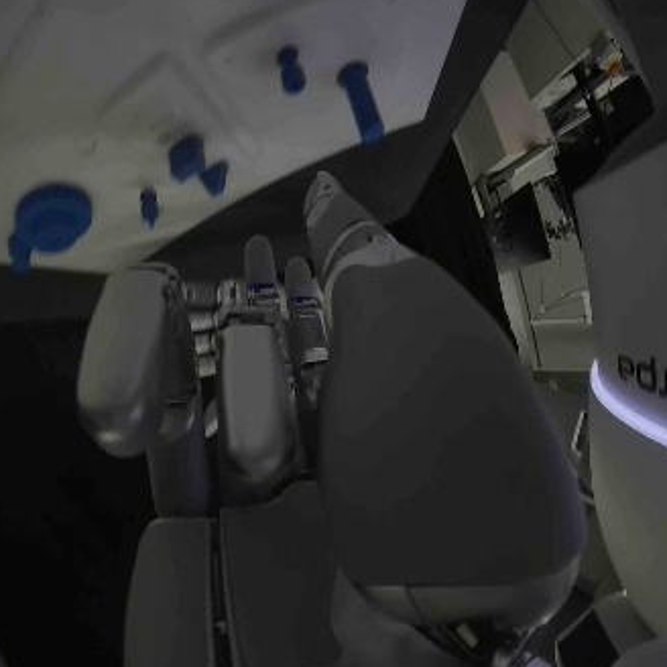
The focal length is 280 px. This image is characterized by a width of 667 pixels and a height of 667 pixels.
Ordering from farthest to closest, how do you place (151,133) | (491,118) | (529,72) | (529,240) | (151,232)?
(529,240)
(491,118)
(529,72)
(151,232)
(151,133)

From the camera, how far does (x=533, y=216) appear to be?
1.09 metres

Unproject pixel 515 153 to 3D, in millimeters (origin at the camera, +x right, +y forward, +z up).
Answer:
(829, 975, 662)

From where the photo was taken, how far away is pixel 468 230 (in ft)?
3.79

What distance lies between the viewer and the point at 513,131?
95.3 centimetres

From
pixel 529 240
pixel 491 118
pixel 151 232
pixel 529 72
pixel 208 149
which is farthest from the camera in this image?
pixel 529 240

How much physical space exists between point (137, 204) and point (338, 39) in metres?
0.18

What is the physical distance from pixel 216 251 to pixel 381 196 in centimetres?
26.5

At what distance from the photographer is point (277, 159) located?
0.22 metres

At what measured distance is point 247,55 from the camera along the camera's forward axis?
11.4cm

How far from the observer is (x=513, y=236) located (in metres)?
1.16

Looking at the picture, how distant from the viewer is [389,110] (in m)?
0.21

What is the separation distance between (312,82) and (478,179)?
4.247 feet

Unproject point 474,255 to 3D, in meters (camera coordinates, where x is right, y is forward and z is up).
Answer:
(0.668, 1.171, 0.295)

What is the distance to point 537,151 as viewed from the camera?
1.02 m

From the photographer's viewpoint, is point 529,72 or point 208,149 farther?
point 529,72

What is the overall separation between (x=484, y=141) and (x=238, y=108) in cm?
127.1

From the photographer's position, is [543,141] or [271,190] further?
[543,141]

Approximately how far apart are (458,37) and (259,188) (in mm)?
210

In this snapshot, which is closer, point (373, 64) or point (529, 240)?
point (373, 64)

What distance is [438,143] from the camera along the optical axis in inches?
12.32

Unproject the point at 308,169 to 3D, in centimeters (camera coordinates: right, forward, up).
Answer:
(-2.8, 26.1, 13.3)

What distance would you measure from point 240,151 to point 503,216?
4.574ft
